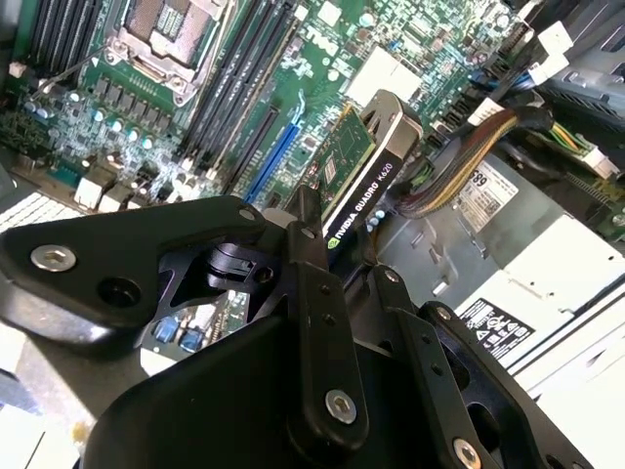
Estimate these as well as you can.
(1) Which one is deeper in the image, the surface at x=258, y=341 or the gpu near x=358, y=167?
A) the surface at x=258, y=341
B) the gpu near x=358, y=167
Solution: B
(2) Which is closer: the surface at x=548, y=156, the surface at x=85, y=166?
A) the surface at x=85, y=166
B) the surface at x=548, y=156
Solution: B
(3) I want to know how far the surface at x=523, y=46 is from the camera.
A) 43.5 centimetres
B) 29.1 centimetres
Solution: B
(4) Which of these two is further from the camera: the surface at x=182, y=227, the surface at x=134, y=53?
A) the surface at x=182, y=227
B) the surface at x=134, y=53
Solution: B
(5) How far back from the lens is the surface at x=262, y=345?
A) 2.7 centimetres
B) 4.5 centimetres
C) 7.7 centimetres
Solution: C
(6) Give the 3D distance separating the surface at x=182, y=227 and the surface at x=523, y=46.
A) 63.1 centimetres
B) 31.2 centimetres
Solution: B
